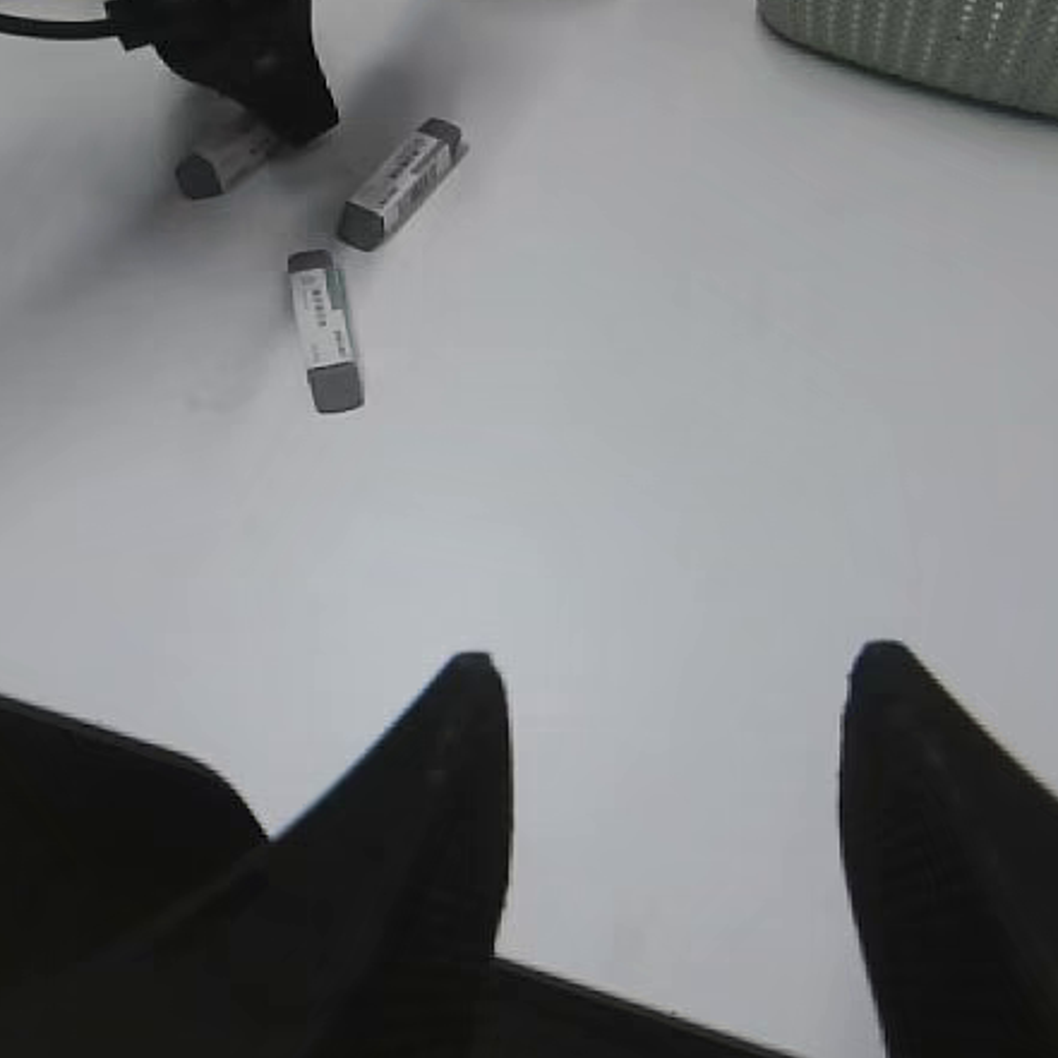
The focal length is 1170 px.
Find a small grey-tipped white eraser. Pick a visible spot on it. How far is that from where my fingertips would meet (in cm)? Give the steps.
Where the fingertips would meet: pixel (683, 743), depth: about 12.1 cm
Small grey-tipped white eraser: pixel (236, 149), depth: about 42.5 cm
Ahead = object depth - fingertip depth = 42.5 - 12.1 = 30.4 cm
Right of the fingertips: about -16.3 cm
Down from the fingertips: about -15.0 cm
Total distance = sqrt(ahead^2 + right^2 + down^2) = sqrt(30.4^2 + (-16.3)^2 + (-15.0)^2) = 37.6 cm
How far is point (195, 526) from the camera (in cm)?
35.9
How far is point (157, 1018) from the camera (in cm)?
6.3
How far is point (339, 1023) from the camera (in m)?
0.06
